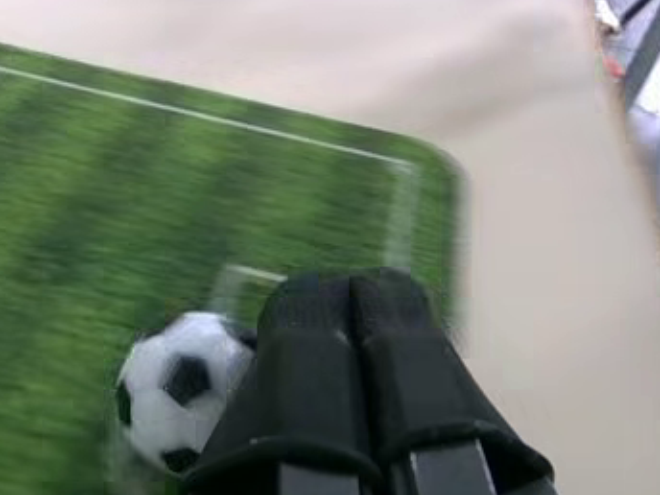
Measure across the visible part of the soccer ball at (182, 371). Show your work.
Actual size ≈ 2.3 cm
Edges: (139, 453), (212, 314)
Size in pixels = √((212 - 139)² + (453 - 314)²) = 157 px
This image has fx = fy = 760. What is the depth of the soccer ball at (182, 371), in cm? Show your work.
Depth = focal length × actual size / size in pixels = 760 × 2.3 / 157 = 11.1 cm
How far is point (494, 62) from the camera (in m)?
0.236
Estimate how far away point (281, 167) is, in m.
0.177
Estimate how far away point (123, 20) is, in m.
0.228
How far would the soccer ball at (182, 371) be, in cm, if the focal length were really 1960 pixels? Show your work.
Depth = focal length × actual size / size in pixels = 1960 × 2.3 / 157 = 28.7 cm
